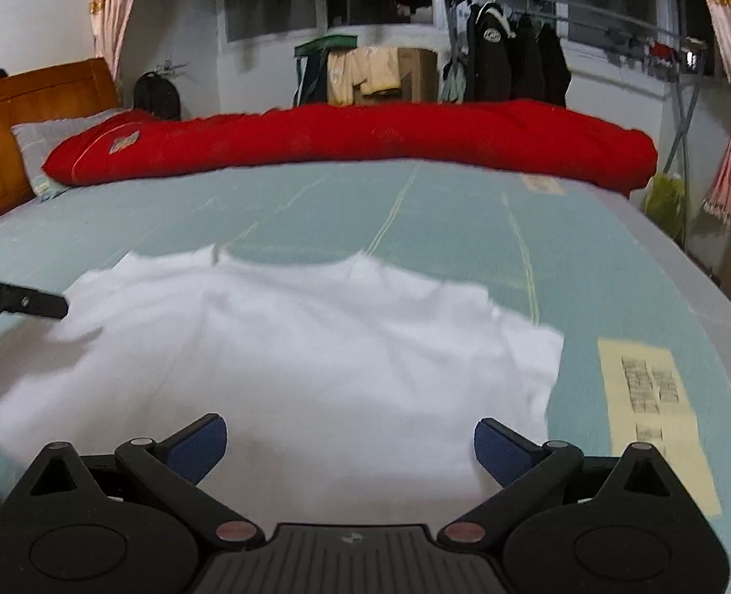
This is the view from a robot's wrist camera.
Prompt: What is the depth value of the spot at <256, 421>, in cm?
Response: 18.8 centimeters

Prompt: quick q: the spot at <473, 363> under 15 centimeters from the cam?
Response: No

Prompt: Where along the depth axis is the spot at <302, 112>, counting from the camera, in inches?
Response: 33.5 inches

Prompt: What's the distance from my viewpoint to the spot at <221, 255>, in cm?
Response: 37.3 centimeters

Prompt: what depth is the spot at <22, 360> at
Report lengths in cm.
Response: 23.2 centimeters

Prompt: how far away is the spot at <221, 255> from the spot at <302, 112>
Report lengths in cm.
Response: 62.1 centimeters

